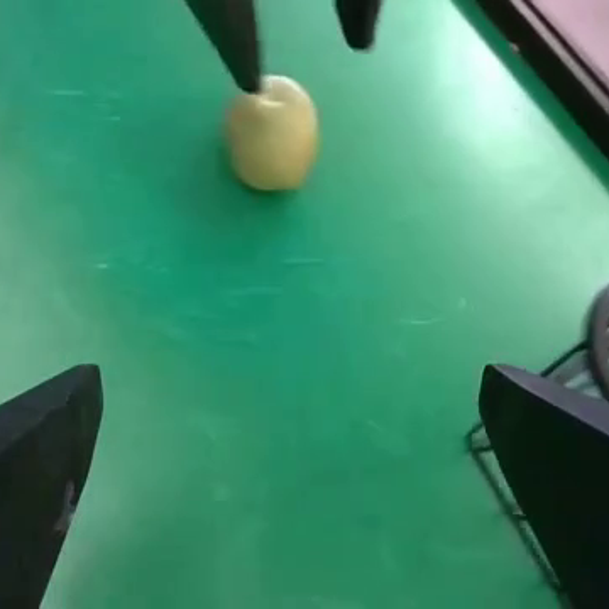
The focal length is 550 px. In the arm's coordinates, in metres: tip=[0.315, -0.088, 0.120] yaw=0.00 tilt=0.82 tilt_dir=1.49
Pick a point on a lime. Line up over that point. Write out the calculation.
Lime: at (273, 131)
Spot straight below the gripper: (255, 489)
Gap right in the picture ~ 0.004 m
Gap up in the picture ~ 0.146 m
Picture right, in the arm's axes = (cos(yaw), sin(yaw)) = (cos(0.00), sin(0.00)) = (1.000, 0.000)
Picture up, in the arm's axes = (-sin(yaw), cos(yaw)) = (0.000, 1.000)
Move = gap right * picture right + gap up * picture up = 0.004 * (1.000, 0.000) + 0.146 * (0.000, 1.000) = (0.004, 0.146) m
Goal = tip + move = (0.315, -0.088) + (0.004, 0.146) = (0.319, 0.058) m
Length of the move = sqrt(0.004**2 + 0.146**2) = 0.146 m
Lined up to begin with (within 0.02 m)? 0.146 >= 0.02, so no
